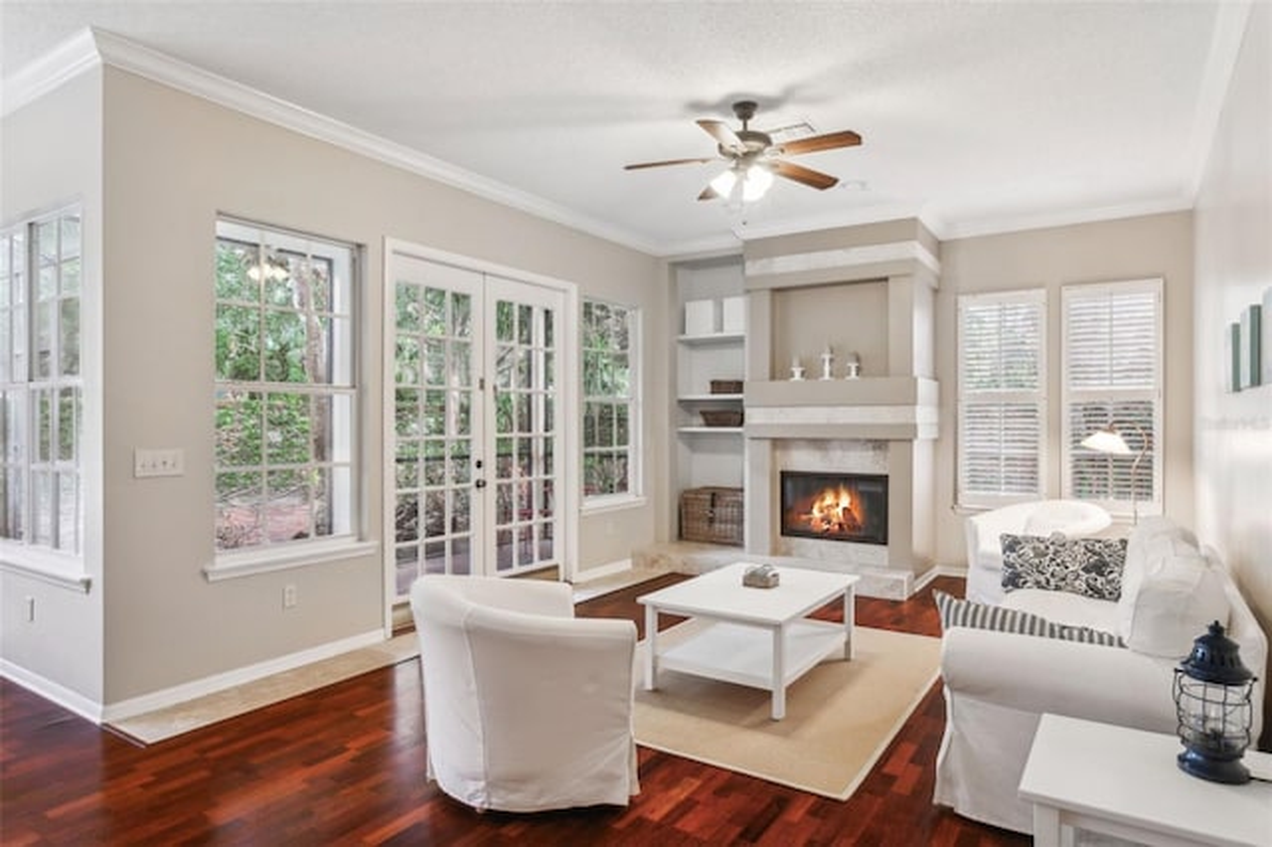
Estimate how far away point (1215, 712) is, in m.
1.74
